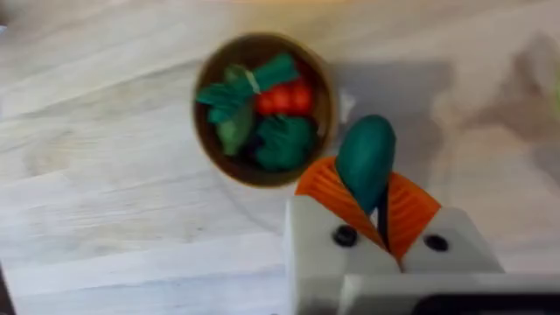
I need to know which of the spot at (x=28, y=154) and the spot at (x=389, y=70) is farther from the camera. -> the spot at (x=28, y=154)
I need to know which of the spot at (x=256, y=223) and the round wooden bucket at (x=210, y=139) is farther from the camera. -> the spot at (x=256, y=223)
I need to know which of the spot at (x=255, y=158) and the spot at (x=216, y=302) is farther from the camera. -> the spot at (x=216, y=302)
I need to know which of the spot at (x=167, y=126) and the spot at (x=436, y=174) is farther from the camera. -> the spot at (x=167, y=126)
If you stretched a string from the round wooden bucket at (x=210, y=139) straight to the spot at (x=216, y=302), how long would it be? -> 0.251 meters
